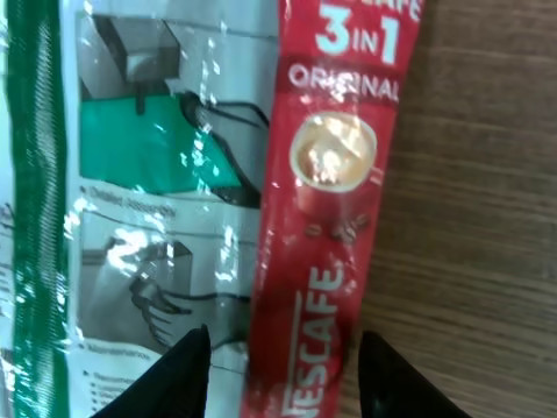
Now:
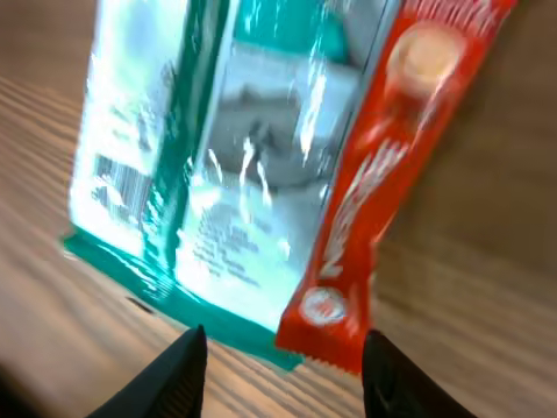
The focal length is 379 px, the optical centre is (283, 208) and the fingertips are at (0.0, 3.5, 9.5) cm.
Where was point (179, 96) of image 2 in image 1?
[24, 246]
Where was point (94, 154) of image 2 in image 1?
out of view
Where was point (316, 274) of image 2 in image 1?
out of view
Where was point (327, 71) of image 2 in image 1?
[217, 209]
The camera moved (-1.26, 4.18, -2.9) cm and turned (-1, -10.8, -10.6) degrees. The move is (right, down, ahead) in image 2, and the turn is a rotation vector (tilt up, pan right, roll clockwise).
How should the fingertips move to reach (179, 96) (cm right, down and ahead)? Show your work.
Match in image 1: (24, 246)
Lens distortion: small
Corrected for the turn = (24, 246) rotated by (1, 10.8, 10.6) degrees = (116, 199)
Shift in y = 199 − 96 = 103 px
Pixels from centre = 199 − 208 = -9 px
Depth = (focal length × move down − pixels from centre × move ahead) ÷ shift = (379 × 4.18 − (-9) × (-2.9)) ÷ 103 = (1584.22 − 26.1) ÷ 103 = 1558.12 ÷ 103 = 15.1 cm
Right of the camera = (x − centre x) × depth ÷ focal length = (179 − 283) × 15.1 ÷ 379 = -4.1 cm
Down from the camera = (y − centre y) × depth ÷ focal length = (96 − 208) × 15.1 ÷ 379 = -4.5 cm
Offset = (right, down, depth) − fingertips = (-4.1, -4.5, 15.1) − (0.0, 3.5, 9.5) = (-4.1, -8.0, 5.6) cm
Between the fingers? no
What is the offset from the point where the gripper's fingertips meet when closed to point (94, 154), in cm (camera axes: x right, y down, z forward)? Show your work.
Match in image 1: out of view, so can't triangulate
Depth by eye ≈ 17.6 cm
Right of the camera = (x − centre x) × depth ÷ focal length = (94 − 283) × 17.6 ÷ 379 = -8.8 cm
Down from the camera = (y − centre y) × depth ÷ focal length = (154 − 208) × 17.6 ÷ 379 = -2.5 cm
Offset = (right, down, depth) − fingertips = (-8.8, -2.5, 17.6) − (0.0, 3.5, 9.5) = (-8.8, -6.0, 8.1) cm
Between the fingers? no
